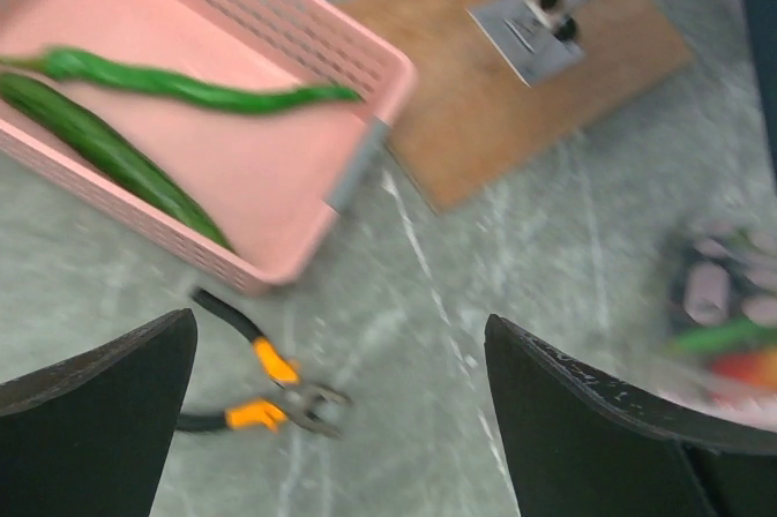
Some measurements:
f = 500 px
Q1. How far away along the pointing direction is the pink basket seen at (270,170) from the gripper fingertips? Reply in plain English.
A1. 23.2 centimetres in the pointing direction.

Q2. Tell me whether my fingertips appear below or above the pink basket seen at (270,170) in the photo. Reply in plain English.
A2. In the photo, the fingertips are below the pink basket seen at (270,170).

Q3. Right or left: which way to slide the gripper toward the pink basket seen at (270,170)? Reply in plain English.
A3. Easy: left.

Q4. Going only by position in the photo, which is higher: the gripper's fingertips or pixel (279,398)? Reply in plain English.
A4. The gripper's fingertips are higher in the photo.

